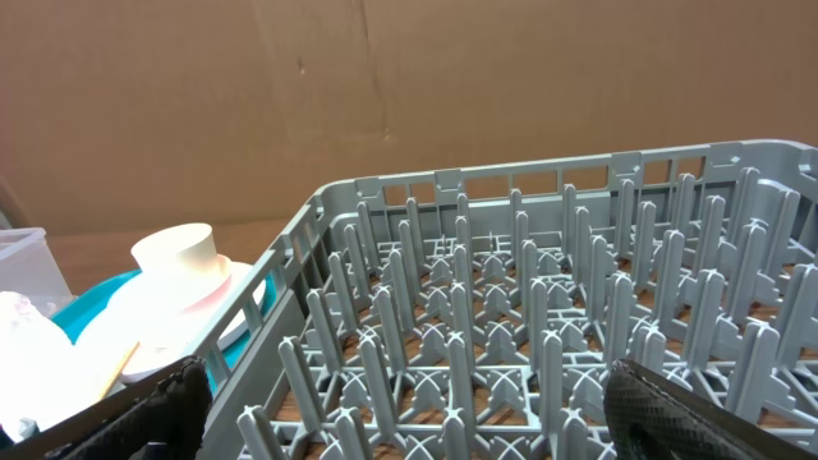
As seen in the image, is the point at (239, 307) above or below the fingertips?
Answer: In the image, the point at (239, 307) is above the fingertips.
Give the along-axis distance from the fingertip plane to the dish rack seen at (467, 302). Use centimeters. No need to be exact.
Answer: The dish rack seen at (467, 302) is 21 centimeters ahead.
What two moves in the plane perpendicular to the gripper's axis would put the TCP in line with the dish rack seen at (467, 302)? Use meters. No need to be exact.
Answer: In gripper coordinates, pointing the fingers straight at the dish rack seen at (467, 302) calls for a shift of 0.05 meters to the right and 0.12 meters down.
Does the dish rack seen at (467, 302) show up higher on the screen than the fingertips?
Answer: Yes.
